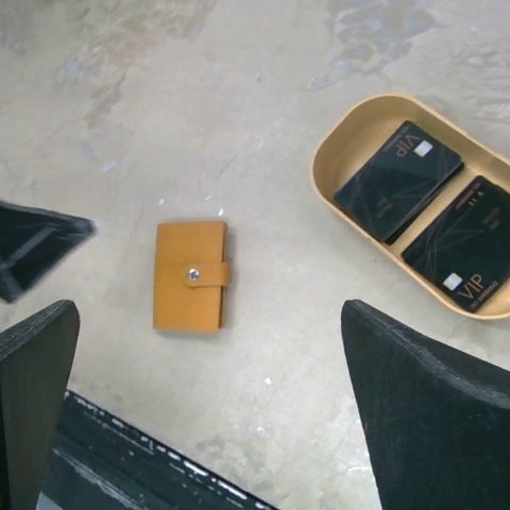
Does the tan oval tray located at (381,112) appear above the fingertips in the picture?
yes
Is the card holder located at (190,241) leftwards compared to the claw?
yes
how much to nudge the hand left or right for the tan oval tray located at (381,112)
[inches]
right 5.4
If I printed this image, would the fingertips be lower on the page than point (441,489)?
no
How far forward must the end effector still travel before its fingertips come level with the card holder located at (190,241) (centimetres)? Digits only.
20.8
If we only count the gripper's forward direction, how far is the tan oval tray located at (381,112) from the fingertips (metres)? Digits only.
0.244
